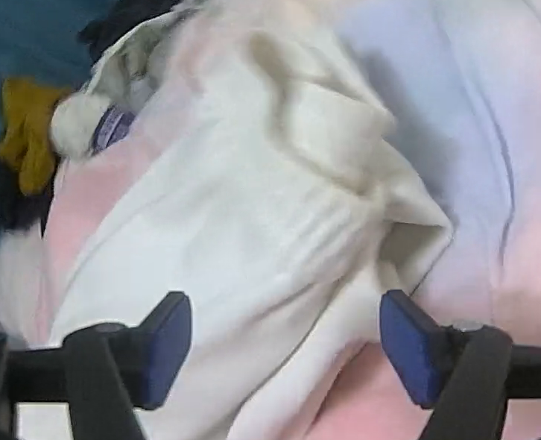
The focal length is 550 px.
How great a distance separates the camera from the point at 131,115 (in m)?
1.12

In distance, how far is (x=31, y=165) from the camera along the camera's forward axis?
1.23m

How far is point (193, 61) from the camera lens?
62.1cm

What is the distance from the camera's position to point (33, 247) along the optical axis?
1287 millimetres

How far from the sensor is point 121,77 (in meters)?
1.16

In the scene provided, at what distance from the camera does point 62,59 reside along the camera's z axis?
5.112 ft

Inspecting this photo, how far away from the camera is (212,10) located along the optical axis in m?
0.65

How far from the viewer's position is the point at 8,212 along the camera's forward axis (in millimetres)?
1347

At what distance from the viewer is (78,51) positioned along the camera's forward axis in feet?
5.17
